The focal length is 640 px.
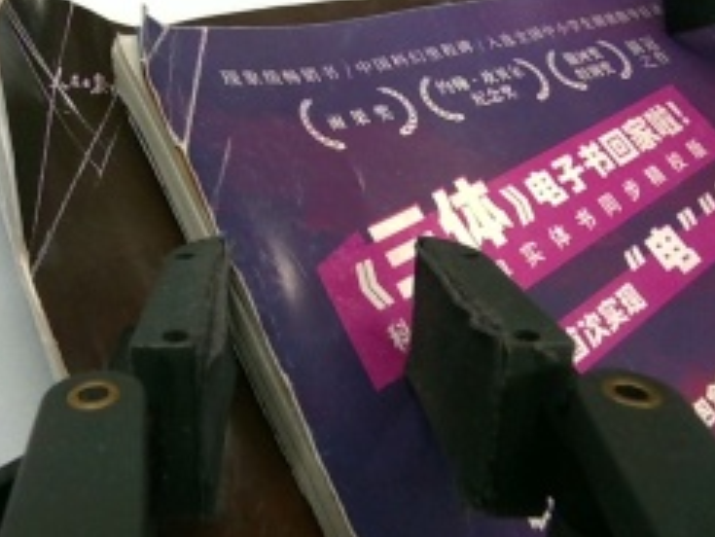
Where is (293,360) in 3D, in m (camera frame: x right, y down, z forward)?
(-0.011, 0.015, 0.104)

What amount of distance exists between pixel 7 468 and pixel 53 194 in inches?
2.27

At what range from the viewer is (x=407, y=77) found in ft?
0.502

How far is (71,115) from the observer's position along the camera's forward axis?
11.7 centimetres

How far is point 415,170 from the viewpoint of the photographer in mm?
140

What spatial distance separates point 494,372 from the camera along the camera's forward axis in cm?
7.3

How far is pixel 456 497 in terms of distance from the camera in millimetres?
97

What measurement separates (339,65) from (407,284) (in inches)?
2.31

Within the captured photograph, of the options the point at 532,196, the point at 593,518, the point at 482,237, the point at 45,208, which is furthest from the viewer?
the point at 532,196

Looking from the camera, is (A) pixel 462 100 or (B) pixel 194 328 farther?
(A) pixel 462 100

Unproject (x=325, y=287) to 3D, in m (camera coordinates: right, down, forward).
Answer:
(-0.006, 0.003, 0.114)

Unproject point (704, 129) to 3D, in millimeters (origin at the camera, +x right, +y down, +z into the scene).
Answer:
(93, -38, 184)

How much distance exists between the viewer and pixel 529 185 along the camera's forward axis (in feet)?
0.494

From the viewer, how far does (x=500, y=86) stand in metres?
0.163

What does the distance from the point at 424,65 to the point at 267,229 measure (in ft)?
0.225

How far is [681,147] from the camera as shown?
176 millimetres

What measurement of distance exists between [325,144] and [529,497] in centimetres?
8.0

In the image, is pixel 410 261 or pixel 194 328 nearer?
pixel 194 328

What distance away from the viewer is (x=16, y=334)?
4.21 inches

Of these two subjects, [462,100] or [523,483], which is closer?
[523,483]

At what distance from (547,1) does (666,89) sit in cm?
4.1

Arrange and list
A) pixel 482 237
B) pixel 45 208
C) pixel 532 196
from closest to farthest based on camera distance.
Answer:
pixel 45 208 → pixel 482 237 → pixel 532 196

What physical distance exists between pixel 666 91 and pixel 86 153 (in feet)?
0.513
